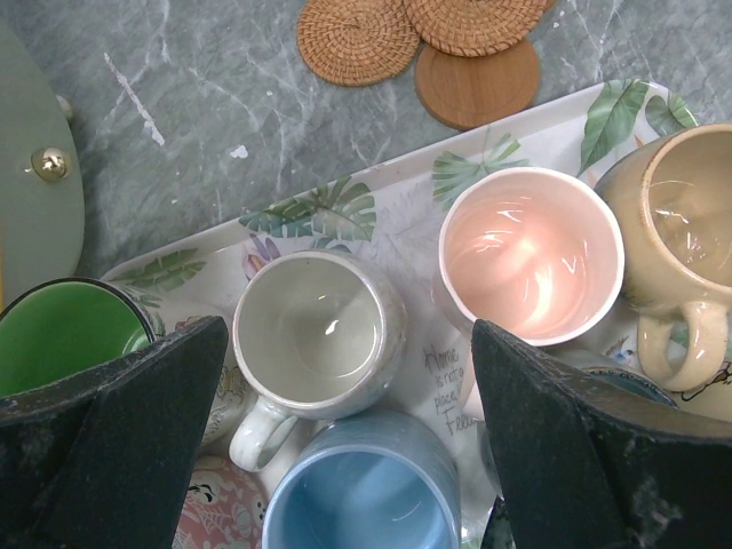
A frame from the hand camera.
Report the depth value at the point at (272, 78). approximately 35.4 cm
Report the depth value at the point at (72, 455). approximately 7.4 cm
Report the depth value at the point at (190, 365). approximately 12.2 cm
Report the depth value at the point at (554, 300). approximately 26.7 cm
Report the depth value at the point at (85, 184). approximately 35.5 cm
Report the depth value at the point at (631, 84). approximately 30.4 cm
